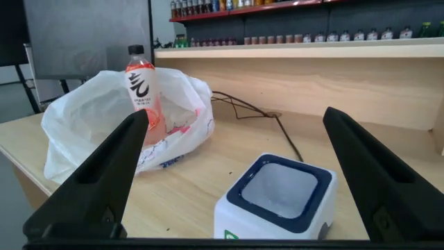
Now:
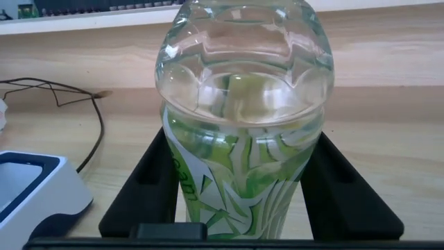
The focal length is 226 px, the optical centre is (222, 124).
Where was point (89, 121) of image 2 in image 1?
[274, 138]
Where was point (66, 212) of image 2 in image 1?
[325, 222]
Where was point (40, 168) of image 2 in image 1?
[313, 176]
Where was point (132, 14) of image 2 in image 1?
[351, 50]
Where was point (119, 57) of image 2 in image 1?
[297, 84]
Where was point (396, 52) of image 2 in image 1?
out of view
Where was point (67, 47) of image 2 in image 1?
[251, 71]
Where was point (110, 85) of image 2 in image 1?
[279, 108]
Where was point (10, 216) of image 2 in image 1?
[320, 213]
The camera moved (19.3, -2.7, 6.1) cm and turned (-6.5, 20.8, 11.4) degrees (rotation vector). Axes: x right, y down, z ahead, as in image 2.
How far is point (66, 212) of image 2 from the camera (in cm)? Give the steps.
Match in image 1: (325, 222)
Lens distortion: small
With the camera's turn undone = (325, 222) rotated by (6.5, -20.8, -11.4) degrees = (247, 173)
Parallax in x = 247 - 66 = 181 px
Pixels from centre = 247 - 222 = 25 px
Depth = (focal length * move right - pixels from centre * move ahead) / parallax = (226 * 19.3 - 25 * 6.1) / 181 = (4361.8 - 152.5) / 181 = 4209.3 / 181 = 23.3 cm
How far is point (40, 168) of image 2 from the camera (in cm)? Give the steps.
Match in image 1: (313, 176)
Lens distortion: small
With the camera's turn undone = (313, 176) rotated by (6.5, -20.8, -11.4) degrees = (231, 137)
Parallax in x = 231 - 40 = 191 px
Pixels from centre = 231 - 222 = 9 px
Depth = (focal length * move right - pixels from centre * move ahead) / parallax = (226 * 19.3 - 9 * 6.1) / 191 = (4361.8 - 54.9) / 191 = 4306.9 / 191 = 22.5 cm
